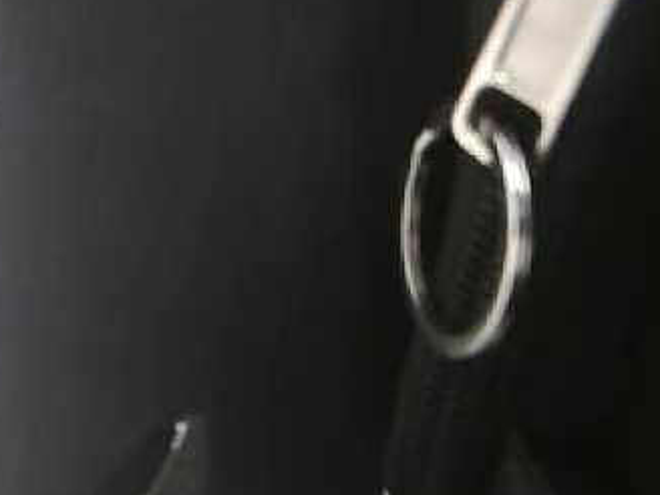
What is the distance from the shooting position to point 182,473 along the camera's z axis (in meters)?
0.103

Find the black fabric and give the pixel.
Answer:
[186,121]

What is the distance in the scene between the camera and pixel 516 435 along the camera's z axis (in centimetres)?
10.5

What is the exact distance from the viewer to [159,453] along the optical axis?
10.5 cm

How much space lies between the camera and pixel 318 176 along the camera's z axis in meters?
0.112

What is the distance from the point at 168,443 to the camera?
0.108m

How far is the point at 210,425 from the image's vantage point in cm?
11.9

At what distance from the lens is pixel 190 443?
11.0cm

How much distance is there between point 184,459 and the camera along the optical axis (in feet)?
0.346
